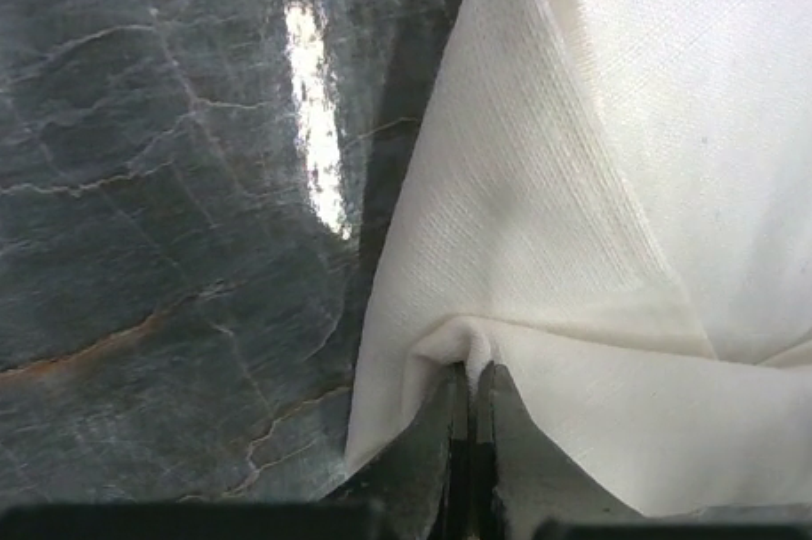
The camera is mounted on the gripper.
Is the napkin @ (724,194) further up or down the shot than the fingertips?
up

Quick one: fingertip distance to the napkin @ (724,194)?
8.4 cm

